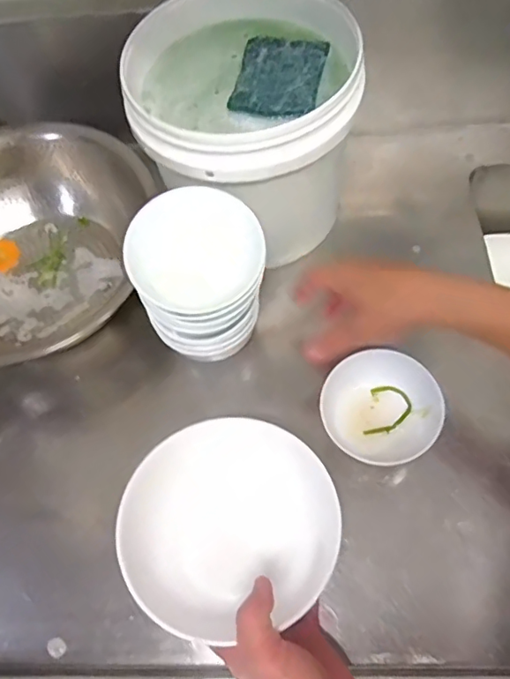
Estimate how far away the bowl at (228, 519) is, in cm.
45.0
